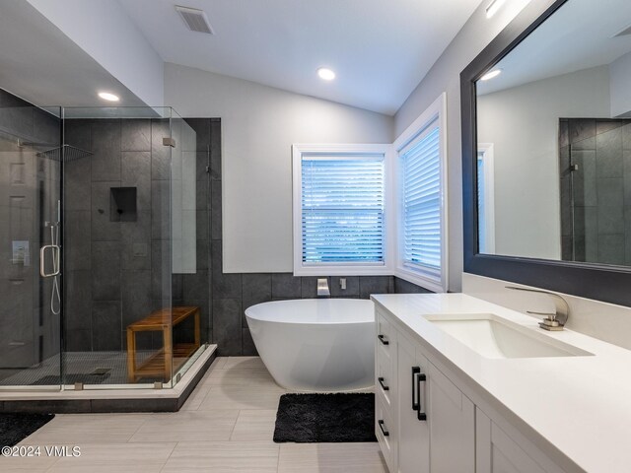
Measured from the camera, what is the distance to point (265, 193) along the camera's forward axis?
3236 millimetres

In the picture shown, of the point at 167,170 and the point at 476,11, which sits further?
the point at 167,170

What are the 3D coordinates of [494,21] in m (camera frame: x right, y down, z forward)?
(0.90, -1.09, 1.60)

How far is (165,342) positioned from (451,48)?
2.90 m

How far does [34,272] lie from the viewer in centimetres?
267

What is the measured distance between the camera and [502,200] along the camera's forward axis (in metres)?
1.57

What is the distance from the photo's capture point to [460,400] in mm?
823

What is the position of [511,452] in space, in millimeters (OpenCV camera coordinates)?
(383, 424, 621)

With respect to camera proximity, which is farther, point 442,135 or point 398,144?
point 398,144

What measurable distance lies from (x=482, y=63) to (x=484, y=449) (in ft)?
5.78

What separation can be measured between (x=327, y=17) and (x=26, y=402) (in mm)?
3287

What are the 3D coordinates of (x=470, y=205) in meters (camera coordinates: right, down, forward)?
(0.88, -0.18, 1.80)

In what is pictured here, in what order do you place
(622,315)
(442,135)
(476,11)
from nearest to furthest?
1. (622,315)
2. (476,11)
3. (442,135)

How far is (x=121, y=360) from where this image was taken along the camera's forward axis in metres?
2.58

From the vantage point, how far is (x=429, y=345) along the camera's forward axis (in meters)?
0.97

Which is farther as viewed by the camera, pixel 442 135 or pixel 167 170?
pixel 167 170

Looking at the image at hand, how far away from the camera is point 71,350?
2646 millimetres

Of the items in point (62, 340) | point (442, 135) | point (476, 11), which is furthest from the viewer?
point (62, 340)

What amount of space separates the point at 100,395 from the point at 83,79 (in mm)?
2302

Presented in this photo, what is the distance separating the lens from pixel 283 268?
3.25m

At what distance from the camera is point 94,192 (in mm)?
2785

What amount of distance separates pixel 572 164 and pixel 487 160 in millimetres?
532

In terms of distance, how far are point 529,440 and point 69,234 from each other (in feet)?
10.7
